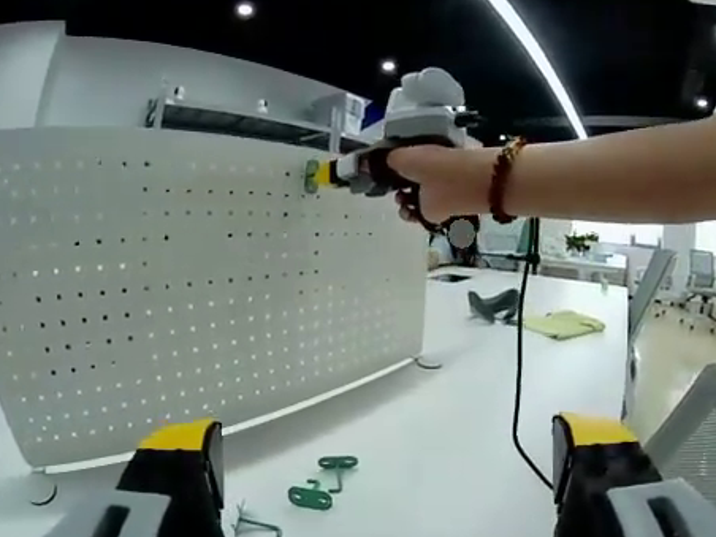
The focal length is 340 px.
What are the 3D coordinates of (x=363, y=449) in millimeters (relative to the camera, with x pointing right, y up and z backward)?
(4, -225, -375)

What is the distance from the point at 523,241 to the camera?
202.2cm

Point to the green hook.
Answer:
(312,171)

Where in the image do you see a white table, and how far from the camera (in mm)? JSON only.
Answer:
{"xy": [453, 433], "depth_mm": 402}

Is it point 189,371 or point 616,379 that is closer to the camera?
point 189,371

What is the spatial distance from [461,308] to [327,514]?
0.904 meters

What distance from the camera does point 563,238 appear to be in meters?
3.632

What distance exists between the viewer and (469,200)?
9.40 inches

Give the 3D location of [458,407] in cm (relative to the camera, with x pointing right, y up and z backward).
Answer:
(15.2, -21.6, -47.0)

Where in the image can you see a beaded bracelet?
(502, 179)

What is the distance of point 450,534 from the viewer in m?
0.229

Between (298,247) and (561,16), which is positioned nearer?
(298,247)

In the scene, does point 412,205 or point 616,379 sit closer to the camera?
point 412,205

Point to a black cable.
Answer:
(520,354)

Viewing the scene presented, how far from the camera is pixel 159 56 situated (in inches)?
79.54

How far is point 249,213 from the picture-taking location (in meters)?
0.386

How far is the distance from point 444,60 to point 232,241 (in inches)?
154.11

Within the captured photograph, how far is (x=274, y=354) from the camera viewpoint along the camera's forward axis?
43.0 centimetres

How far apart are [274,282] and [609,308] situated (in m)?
1.240

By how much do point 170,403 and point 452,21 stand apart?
3521 millimetres

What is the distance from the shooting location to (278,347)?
43.3cm
